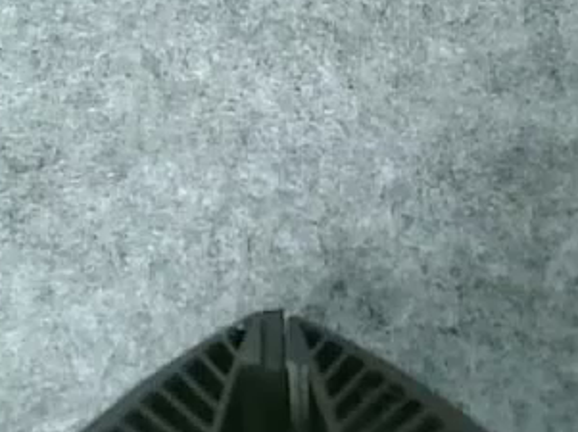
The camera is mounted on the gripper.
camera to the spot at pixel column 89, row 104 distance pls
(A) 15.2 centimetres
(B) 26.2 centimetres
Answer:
(A) 15.2 centimetres
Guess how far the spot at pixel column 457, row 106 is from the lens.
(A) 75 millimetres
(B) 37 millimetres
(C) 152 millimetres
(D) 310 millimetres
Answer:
(C) 152 millimetres
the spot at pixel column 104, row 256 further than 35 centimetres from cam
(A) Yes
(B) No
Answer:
(B) No
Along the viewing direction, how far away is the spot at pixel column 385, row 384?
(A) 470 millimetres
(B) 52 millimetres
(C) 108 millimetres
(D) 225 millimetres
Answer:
(C) 108 millimetres
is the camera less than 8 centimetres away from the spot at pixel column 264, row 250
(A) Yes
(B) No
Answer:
(B) No
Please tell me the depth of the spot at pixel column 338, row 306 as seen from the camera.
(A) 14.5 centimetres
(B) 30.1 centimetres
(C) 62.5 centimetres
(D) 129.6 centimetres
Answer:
(A) 14.5 centimetres
